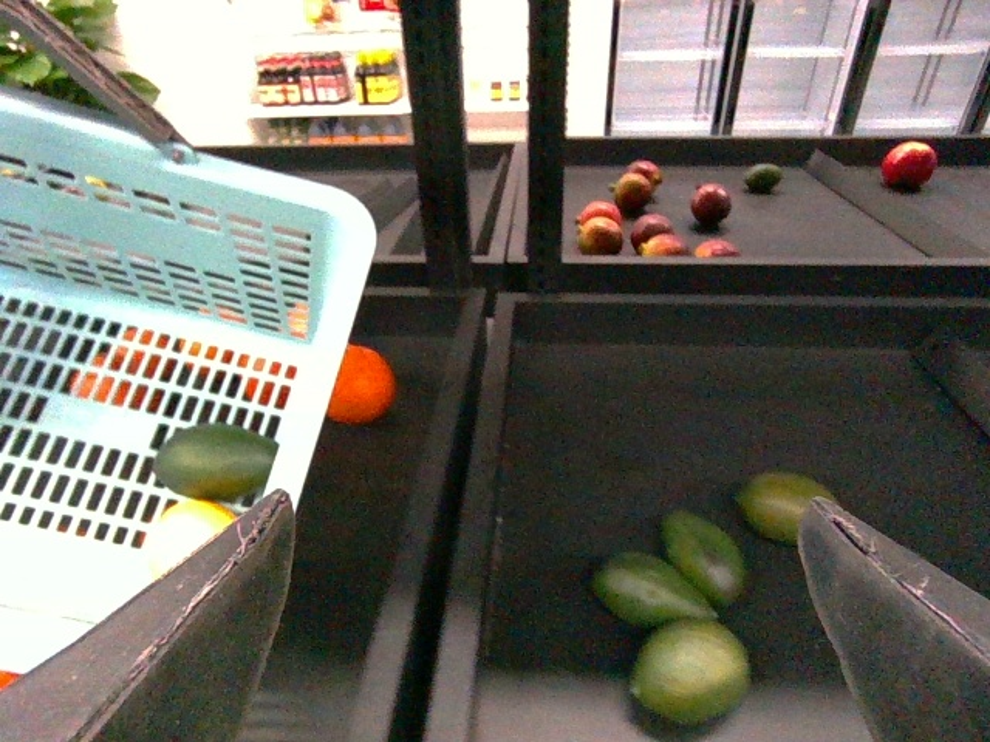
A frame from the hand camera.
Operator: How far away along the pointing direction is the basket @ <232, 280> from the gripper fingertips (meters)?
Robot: Roughly 0.358 meters.
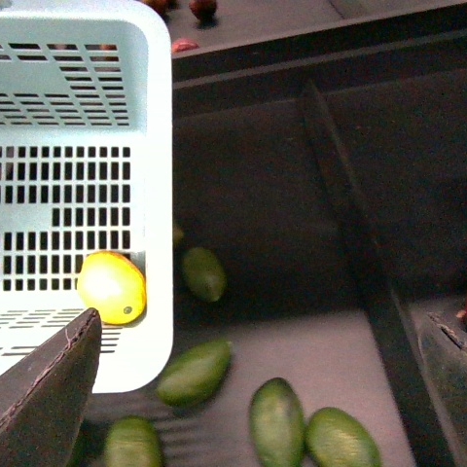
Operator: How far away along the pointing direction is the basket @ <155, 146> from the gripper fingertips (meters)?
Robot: Roughly 0.194 meters.
